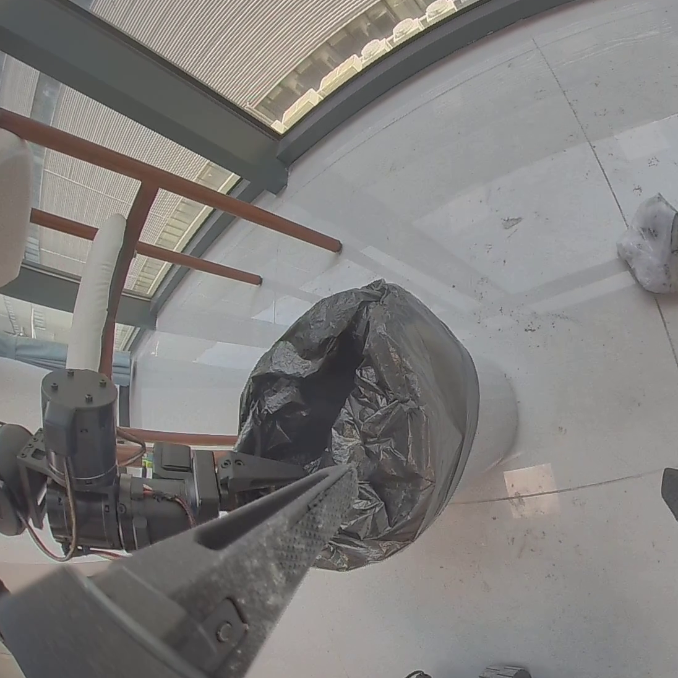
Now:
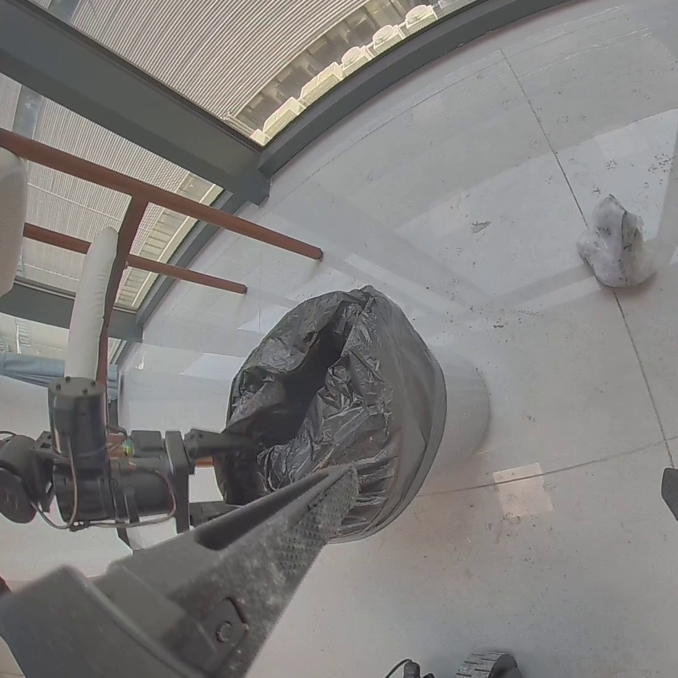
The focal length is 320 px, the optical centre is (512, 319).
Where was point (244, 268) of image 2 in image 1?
[260, 258]
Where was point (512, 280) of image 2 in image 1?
[545, 281]
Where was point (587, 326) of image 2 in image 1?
[626, 334]
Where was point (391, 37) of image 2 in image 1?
[411, 30]
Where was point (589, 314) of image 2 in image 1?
[628, 321]
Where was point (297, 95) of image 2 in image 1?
[317, 87]
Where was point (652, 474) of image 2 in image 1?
out of view
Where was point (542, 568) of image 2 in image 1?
[566, 585]
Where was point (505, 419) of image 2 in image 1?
[533, 429]
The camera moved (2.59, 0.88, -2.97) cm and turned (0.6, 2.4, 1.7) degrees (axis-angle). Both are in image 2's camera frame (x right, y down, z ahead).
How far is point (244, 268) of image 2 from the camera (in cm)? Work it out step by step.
In image 1: (260, 258)
Lens distortion: too large to triangulate
Depth by eye ≈ 73.2 cm
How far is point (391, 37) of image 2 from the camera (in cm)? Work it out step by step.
In image 1: (411, 30)
Lens distortion: too large to triangulate
Depth by eye ≈ 60.7 cm
